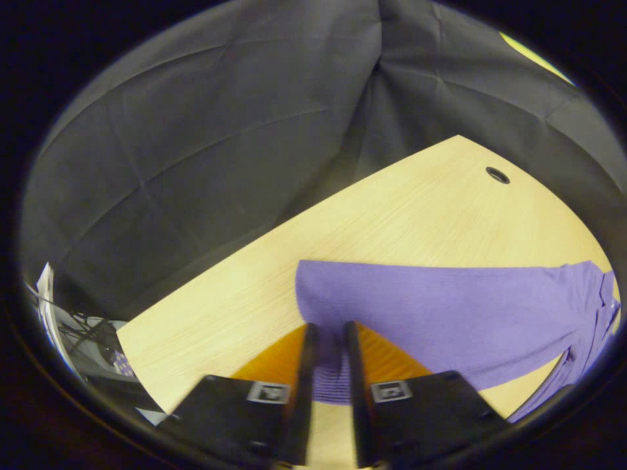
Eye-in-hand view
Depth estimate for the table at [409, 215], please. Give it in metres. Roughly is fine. It's about 0.22 m away.
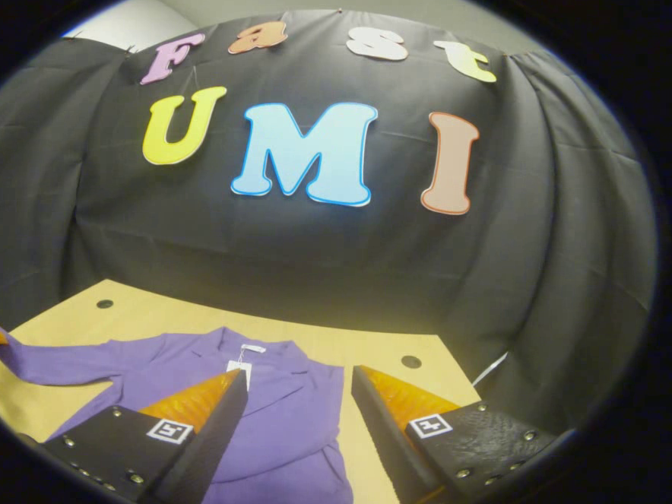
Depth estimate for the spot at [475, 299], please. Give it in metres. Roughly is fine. It's about 0.61 m away.
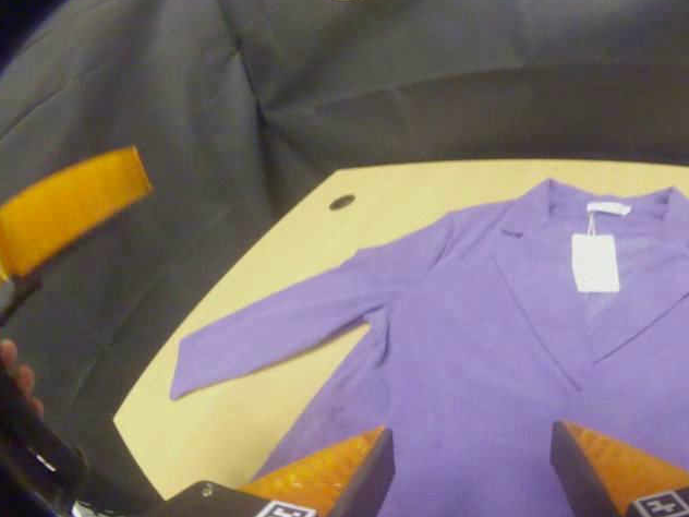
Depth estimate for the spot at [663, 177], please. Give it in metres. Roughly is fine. It's about 0.33 m away.
